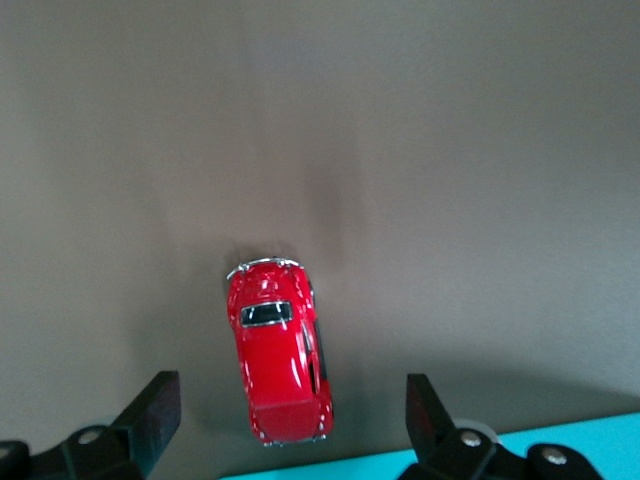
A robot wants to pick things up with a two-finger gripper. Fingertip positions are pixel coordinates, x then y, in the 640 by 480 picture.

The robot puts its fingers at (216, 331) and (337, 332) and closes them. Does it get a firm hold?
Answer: Yes

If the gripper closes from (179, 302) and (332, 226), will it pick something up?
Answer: No

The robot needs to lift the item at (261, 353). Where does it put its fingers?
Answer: [[227, 354], [340, 337]]

